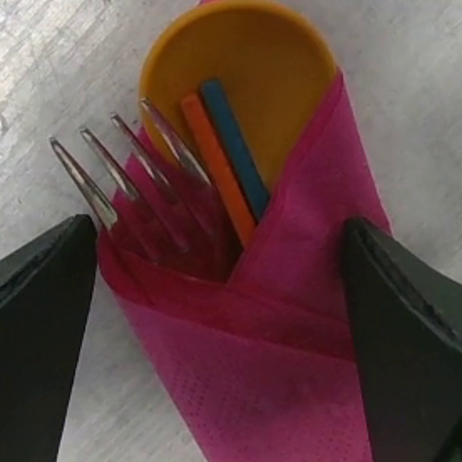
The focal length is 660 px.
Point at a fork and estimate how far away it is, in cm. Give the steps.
Pixel: (163, 215)
Opposite edges: (103, 230), (203, 166)
Span in the image = sqrt((203 - 103)**2 + (230 - 166)**2) = 119 px
Actual span ~ 2.7 cm
Depth = focal length * actual span / span in the image = 660 * 2.7 / 119 = 15.0 cm
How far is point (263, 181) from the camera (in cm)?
14.6
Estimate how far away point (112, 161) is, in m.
0.15
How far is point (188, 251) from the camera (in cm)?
14.7
